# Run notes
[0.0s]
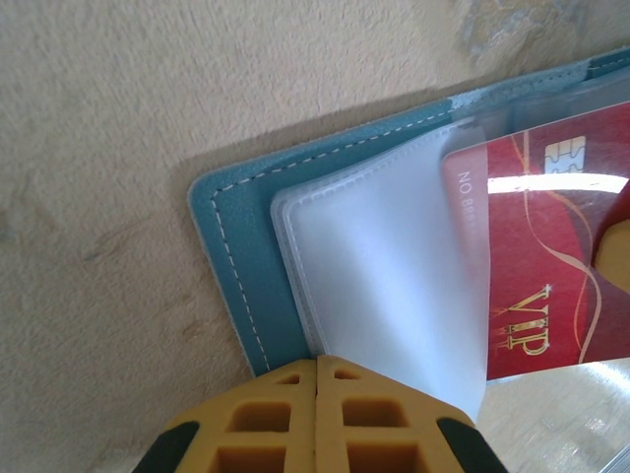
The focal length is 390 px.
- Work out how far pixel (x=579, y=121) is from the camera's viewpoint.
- 8.2 centimetres
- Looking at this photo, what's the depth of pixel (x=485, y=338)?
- 11.2 centimetres
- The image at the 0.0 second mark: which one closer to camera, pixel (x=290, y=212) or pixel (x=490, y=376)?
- pixel (x=290, y=212)
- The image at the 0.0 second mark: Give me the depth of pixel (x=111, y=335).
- 7.0 centimetres
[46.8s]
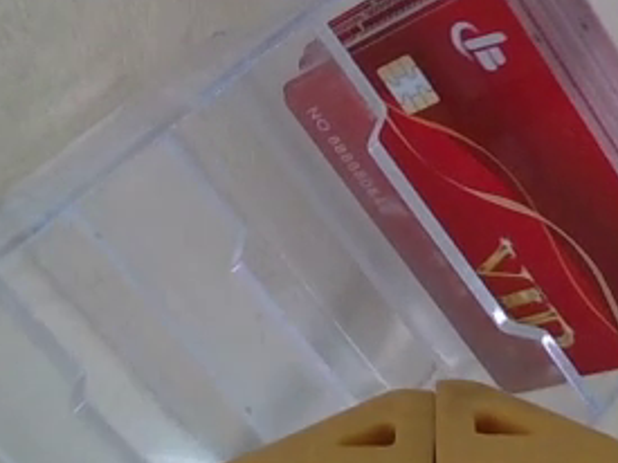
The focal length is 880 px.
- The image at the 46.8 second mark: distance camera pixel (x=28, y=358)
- 18.5 centimetres
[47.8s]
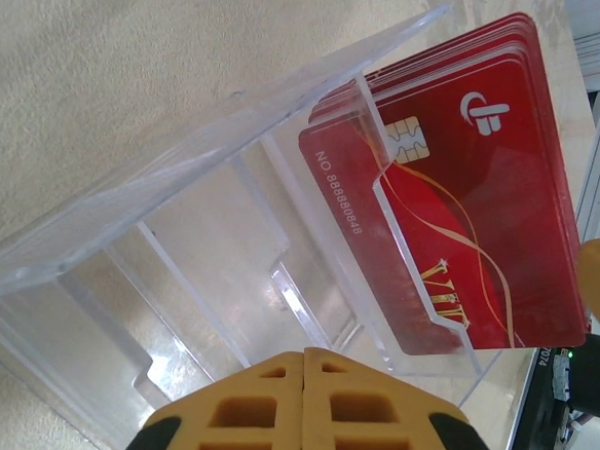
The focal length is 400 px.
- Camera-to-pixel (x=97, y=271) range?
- 10.4 centimetres
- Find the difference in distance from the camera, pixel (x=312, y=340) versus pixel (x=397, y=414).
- 9.0 centimetres
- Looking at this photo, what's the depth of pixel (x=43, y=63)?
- 9.5 centimetres
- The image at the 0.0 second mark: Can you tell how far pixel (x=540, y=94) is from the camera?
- 9.2 centimetres
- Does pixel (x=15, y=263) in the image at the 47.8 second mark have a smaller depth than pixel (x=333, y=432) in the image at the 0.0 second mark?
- no
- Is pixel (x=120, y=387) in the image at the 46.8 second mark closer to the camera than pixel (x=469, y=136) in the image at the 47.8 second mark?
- no
